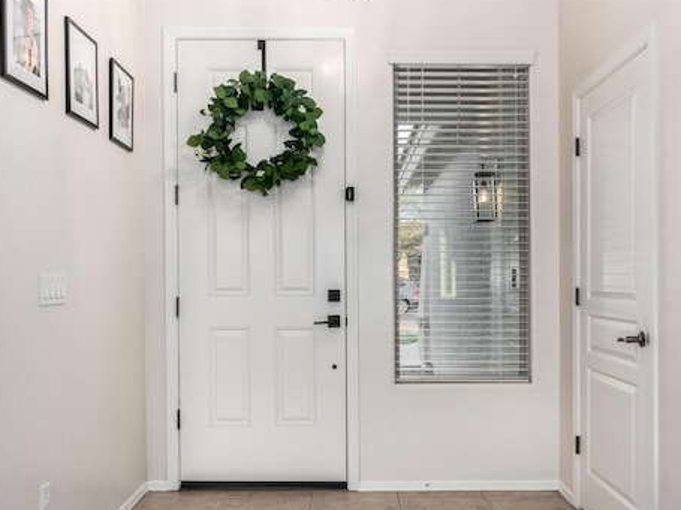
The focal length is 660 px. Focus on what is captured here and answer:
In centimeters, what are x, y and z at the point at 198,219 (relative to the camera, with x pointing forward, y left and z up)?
(372, 79, 20)

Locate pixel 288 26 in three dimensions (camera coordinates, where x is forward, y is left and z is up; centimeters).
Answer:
(375, 29, 128)

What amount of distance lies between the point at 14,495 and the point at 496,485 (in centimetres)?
245

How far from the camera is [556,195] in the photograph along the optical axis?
12.1ft

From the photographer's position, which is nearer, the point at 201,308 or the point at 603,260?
the point at 603,260

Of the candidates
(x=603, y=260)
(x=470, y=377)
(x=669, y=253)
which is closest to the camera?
(x=669, y=253)

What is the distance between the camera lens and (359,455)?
3.65 meters

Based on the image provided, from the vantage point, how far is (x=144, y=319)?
12.1 feet

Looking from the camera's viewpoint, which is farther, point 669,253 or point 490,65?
point 490,65

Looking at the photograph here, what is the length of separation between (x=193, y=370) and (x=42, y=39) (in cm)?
189

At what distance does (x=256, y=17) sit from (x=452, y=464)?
8.96 ft

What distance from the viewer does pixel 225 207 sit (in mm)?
3728

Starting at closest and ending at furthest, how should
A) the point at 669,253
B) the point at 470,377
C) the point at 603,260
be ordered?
the point at 669,253 → the point at 603,260 → the point at 470,377

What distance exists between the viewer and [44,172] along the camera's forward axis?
8.38ft

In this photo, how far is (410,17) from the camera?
3.74m

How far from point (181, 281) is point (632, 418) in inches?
94.5

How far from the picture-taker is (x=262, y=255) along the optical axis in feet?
12.2

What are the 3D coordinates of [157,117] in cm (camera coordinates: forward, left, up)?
(375, 102, 77)

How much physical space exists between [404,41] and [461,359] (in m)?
1.82

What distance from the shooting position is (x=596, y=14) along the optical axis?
10.5 feet

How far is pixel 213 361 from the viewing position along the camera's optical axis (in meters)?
3.71

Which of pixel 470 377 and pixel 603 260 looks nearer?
pixel 603 260

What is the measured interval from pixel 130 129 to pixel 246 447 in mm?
1836
